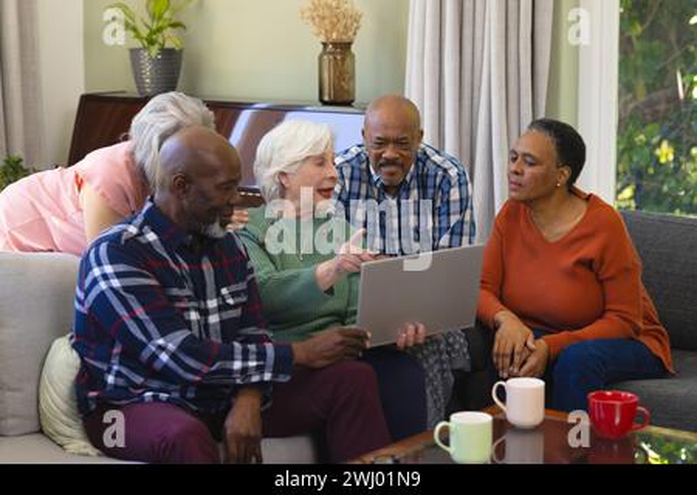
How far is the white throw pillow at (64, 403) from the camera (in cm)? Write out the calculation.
Edge pixels: (58, 337), (86, 456)
Physical size ≈ 25.1 cm
Size in pixels = √((86 - 58)² + (456 - 337)²) = 122 px
Focal length ≈ 1300 px
Distance from the camera = focal length · physical size / size in pixels = 1300 · 25.1 / 122 = 267.5 cm
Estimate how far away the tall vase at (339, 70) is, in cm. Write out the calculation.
Edge pixels: (337, 41), (336, 105)
Physical size ≈ 22.5 cm
Size in pixels = √((337 - 336)² + (105 - 41)²) = 64 px
Distance from the camera = focal length · physical size / size in pixels = 1300 · 22.5 / 64 = 457.0 cm
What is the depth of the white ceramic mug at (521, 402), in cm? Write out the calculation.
Edge pixels: (491, 396), (545, 396)
Physical size ≈ 10.9 cm
Size in pixels = 545 - 491 = 54 px
Distance from the camera = focal length · physical size / size in pixels = 1300 · 10.9 / 54 = 262.4 cm
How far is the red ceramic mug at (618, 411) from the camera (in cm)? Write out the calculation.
Edge pixels: (588, 413), (649, 413)
Physical size ≈ 12.2 cm
Size in pixels = 649 - 588 = 61 px
Distance from the camera = focal length · physical size / size in pixels = 1300 · 12.2 / 61 = 260.0 cm
